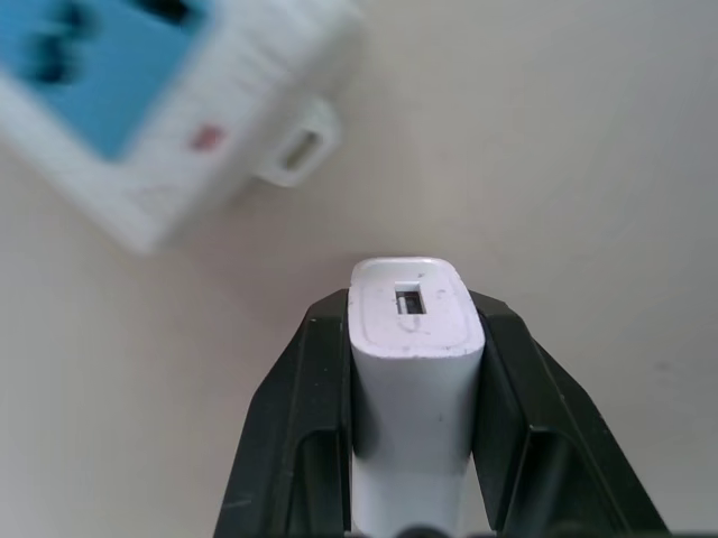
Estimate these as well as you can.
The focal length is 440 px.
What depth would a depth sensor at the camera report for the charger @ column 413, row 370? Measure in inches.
About 2.8 inches
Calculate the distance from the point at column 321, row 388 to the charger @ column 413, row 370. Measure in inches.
About 0.6 inches
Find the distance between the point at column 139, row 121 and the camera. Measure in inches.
About 2.5 inches
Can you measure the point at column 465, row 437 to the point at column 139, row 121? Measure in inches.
About 2.9 inches
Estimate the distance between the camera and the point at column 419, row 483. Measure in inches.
About 3.2 inches
